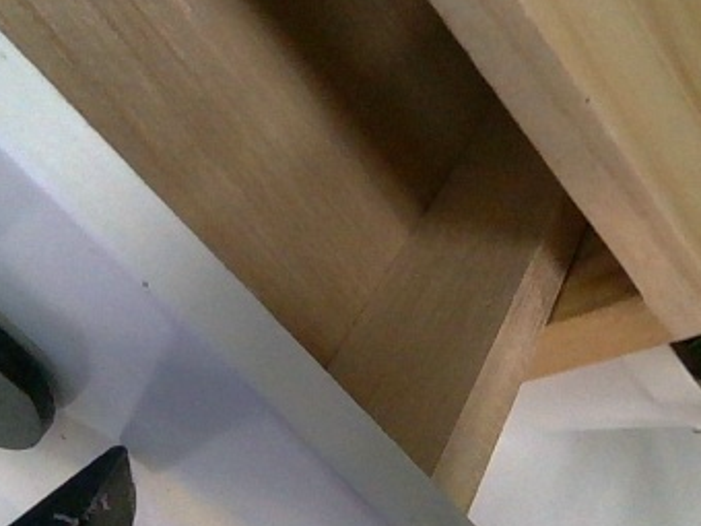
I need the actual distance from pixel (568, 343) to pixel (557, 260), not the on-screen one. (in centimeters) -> ~1.7 centimeters
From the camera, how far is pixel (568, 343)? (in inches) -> ~6.0 inches
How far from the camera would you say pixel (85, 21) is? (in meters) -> ~0.166 meters
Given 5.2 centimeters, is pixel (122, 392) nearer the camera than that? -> nope
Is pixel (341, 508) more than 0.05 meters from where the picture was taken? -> yep
